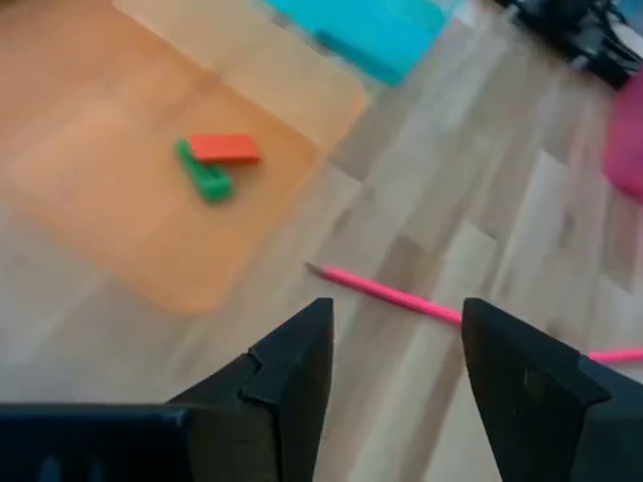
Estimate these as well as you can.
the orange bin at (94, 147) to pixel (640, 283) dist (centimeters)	46.9
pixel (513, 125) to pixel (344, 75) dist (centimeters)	18.4
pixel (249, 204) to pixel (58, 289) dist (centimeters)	12.2
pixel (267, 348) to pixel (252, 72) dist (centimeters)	32.0
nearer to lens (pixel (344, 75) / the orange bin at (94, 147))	orange bin at (94, 147)
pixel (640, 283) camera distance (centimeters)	38.2
